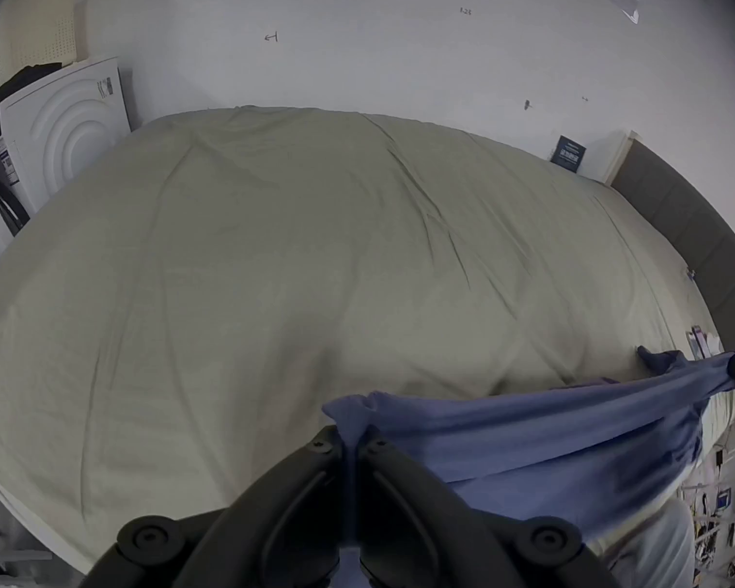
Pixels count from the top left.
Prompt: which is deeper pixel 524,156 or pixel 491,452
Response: pixel 524,156

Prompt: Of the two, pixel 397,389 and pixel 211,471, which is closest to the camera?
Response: pixel 211,471

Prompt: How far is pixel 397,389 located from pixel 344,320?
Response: approx. 3.2 in

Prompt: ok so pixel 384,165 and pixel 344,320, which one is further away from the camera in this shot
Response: pixel 384,165

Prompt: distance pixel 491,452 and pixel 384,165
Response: approx. 19.2 in

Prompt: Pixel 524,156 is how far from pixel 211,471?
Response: approx. 43.6 in

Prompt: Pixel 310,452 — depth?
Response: approx. 3.2 in

